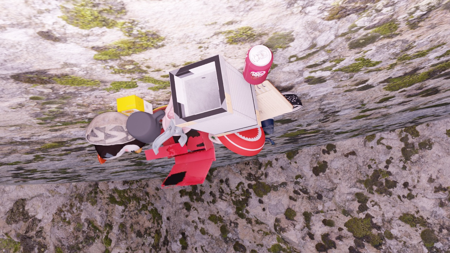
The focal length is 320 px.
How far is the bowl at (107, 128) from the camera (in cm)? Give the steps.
Edge pixels: (85, 138), (135, 138)
True size parallel to the image plane ~ 16.4 cm
Size in the image = 135 - 85 = 50 px
Distance from the camera = focal length * true size / size in the image = 320 * 16.4 / 50 = 105.0 cm
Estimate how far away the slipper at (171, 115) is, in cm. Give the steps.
Edge pixels: (170, 96), (190, 129)
True size parallel to the image plane ~ 12.1 cm
Size in the image = sqrt((190 - 170)**2 + (129 - 96)**2) = 39 px
Distance from the camera = focal length * true size / size in the image = 320 * 12.1 / 39 = 99.3 cm
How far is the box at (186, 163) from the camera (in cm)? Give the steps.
Edge pixels: (202, 131), (173, 187)
True size parallel to the image plane ~ 25.1 cm
Size in the image = sqrt((202 - 173)**2 + (187 - 131)**2) = 63 px
Distance from the camera = focal length * true size / size in the image = 320 * 25.1 / 63 = 127.5 cm
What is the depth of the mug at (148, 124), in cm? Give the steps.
Edge pixels: (126, 126), (160, 126)
True size parallel to the image plane ~ 10.6 cm
Size in the image = 160 - 126 = 34 px
Distance from the camera = focal length * true size / size in the image = 320 * 10.6 / 34 = 99.8 cm
